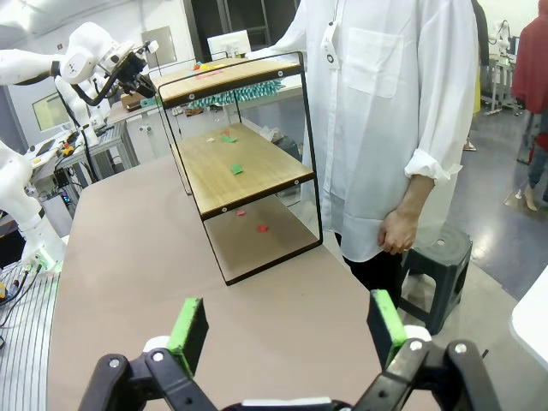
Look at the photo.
- At what distance from the camera does the point at (39, 329) appear?
- 674 mm or so.
- The shelf located at (240, 167) and the dark stool located at (436, 265): distance?
- It's about 856 mm.
- Check which of the point at (257, 266) and the dark stool located at (436, 265) is farther from the camera.
- The dark stool located at (436, 265) sits farther back.
- The shelf located at (240, 167) and the point at (274, 136): which is further from the camera?
- the point at (274, 136)
- The point at (257, 266) to the point at (467, 78), how far?
- Roughly 541 mm.
